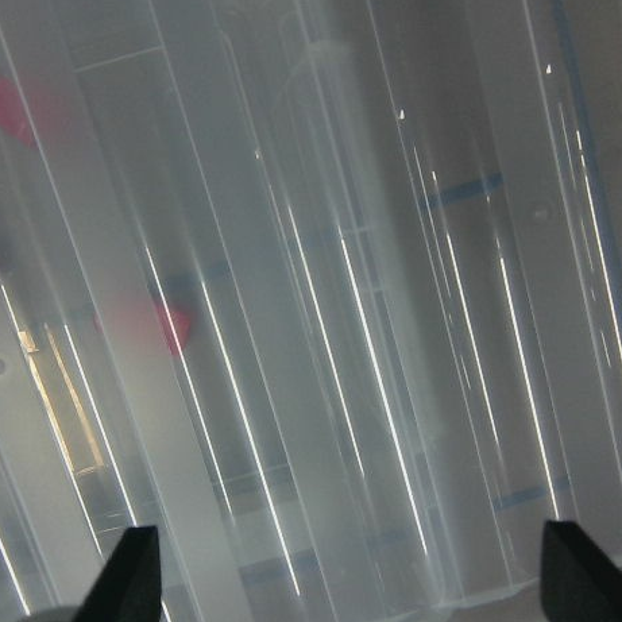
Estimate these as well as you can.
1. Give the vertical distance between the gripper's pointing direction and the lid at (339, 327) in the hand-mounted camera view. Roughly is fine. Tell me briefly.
Nudge it 2 cm up.
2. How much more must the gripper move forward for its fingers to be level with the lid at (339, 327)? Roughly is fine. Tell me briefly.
About 30 cm, forward only.
